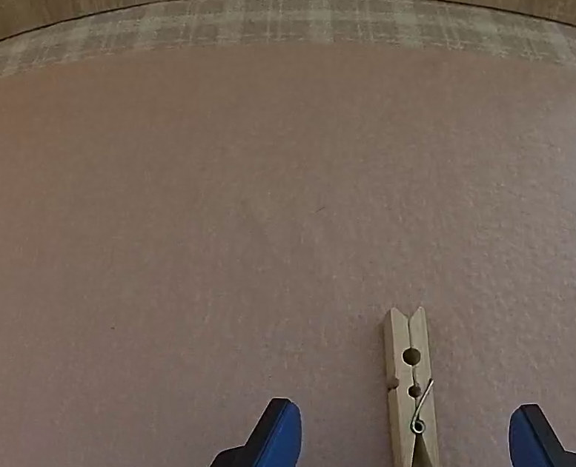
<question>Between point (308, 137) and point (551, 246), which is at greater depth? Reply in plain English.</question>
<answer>Point (308, 137) sits farther back.</answer>
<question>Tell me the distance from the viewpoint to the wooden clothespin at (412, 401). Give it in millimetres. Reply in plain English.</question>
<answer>127 millimetres from the camera.</answer>
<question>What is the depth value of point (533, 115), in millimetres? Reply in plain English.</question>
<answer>It's about 193 millimetres away.</answer>
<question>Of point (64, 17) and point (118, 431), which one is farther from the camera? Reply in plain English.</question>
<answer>Farther: point (64, 17)</answer>
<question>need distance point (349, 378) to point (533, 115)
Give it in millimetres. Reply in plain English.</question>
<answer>Best guess: 153 millimetres.</answer>
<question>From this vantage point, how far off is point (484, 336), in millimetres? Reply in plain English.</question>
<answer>145 millimetres.</answer>
